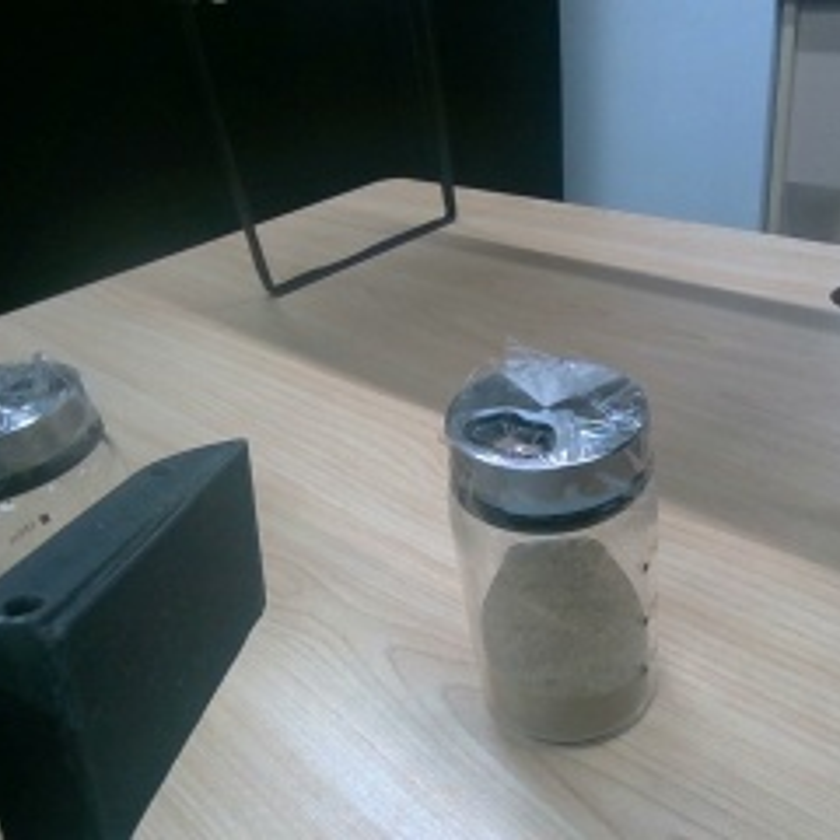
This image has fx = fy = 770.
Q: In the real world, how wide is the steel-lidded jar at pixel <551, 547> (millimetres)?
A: 63
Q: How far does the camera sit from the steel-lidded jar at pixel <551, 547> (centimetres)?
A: 22.7
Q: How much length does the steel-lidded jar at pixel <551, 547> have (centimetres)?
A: 13.7
